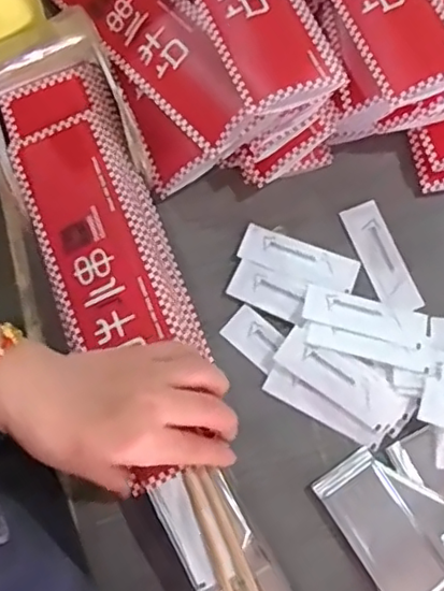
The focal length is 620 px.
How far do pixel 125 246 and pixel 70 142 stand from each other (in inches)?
3.92

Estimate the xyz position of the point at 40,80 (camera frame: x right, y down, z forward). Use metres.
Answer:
(-0.145, -0.172, 0.489)

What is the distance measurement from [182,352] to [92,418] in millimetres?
73

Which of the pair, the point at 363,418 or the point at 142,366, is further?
the point at 363,418

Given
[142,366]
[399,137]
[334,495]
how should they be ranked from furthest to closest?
1. [399,137]
2. [334,495]
3. [142,366]

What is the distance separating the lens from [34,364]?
0.373 metres

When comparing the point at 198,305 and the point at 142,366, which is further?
the point at 198,305

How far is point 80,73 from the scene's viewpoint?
19.35 inches

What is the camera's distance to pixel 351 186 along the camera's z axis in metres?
0.490

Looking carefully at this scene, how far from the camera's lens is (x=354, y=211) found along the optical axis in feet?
1.591

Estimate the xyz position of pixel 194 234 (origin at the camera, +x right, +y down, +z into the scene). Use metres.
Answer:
(-0.022, -0.049, 0.497)

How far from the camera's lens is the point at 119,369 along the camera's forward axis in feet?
1.261

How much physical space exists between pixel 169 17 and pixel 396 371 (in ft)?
1.058

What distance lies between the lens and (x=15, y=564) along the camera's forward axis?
29.6 cm

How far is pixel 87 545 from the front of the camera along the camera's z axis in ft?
1.490

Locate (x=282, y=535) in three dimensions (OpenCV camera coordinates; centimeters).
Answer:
(4.3, 16.7, 44.8)

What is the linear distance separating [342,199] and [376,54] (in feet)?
0.374

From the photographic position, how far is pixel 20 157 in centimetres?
48.4

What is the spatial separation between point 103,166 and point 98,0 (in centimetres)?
15.3

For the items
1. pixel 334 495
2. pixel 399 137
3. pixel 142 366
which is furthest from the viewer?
pixel 399 137

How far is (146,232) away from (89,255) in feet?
0.146

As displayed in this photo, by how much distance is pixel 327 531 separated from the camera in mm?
443

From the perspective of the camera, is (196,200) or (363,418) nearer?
(363,418)
